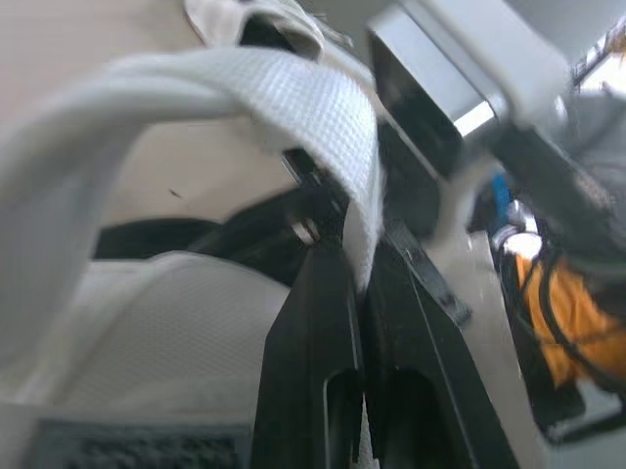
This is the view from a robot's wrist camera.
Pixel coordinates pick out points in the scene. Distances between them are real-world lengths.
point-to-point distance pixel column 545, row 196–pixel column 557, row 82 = 30 mm
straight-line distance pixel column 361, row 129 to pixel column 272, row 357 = 45 mm
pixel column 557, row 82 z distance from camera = 84 mm
